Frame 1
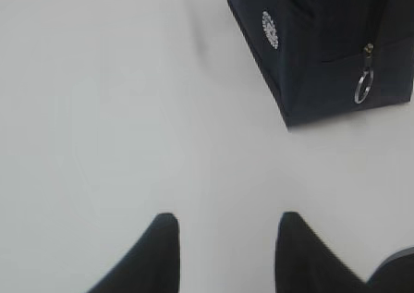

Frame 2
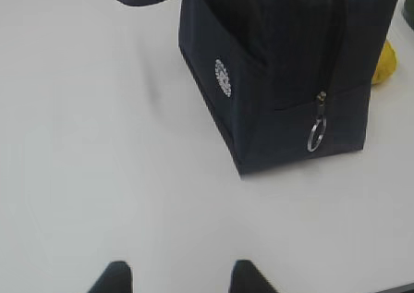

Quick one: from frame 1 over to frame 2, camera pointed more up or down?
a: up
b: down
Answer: a
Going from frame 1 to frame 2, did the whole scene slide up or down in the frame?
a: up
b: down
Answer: b
